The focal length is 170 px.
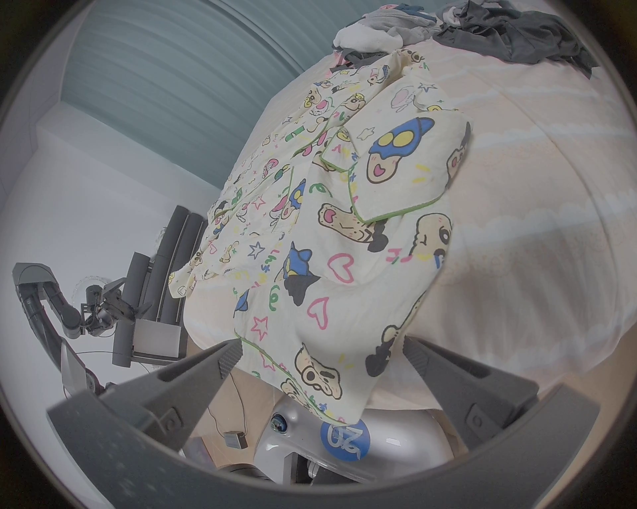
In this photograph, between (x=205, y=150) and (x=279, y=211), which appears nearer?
(x=279, y=211)

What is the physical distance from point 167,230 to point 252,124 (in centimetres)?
135.2

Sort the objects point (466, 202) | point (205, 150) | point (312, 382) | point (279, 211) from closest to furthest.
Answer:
1. point (466, 202)
2. point (312, 382)
3. point (279, 211)
4. point (205, 150)

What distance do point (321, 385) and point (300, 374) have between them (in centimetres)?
2.1

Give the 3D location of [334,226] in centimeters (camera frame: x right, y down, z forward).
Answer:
(1.3, -2.1, 12.9)

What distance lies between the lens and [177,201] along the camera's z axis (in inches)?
59.89

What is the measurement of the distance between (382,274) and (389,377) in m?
0.07

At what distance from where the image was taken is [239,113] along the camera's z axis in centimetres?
120.9

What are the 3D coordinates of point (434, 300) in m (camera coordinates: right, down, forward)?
(0.067, 0.026, 0.085)

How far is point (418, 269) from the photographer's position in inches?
3.51

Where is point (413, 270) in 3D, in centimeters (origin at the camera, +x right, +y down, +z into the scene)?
(5.5, 0.9, 9.1)

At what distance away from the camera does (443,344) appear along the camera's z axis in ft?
0.25

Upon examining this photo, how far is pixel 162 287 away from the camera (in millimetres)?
1221

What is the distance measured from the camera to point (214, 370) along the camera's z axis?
0.195 ft

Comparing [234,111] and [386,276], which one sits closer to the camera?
[386,276]

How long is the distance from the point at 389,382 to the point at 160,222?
2.19 metres

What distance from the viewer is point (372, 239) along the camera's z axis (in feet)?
0.39

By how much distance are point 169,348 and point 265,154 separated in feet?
6.75

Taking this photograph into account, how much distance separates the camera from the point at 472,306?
72mm

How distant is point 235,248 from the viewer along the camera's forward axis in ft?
0.82

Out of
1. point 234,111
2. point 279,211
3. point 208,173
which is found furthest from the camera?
point 208,173

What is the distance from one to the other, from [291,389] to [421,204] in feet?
0.61
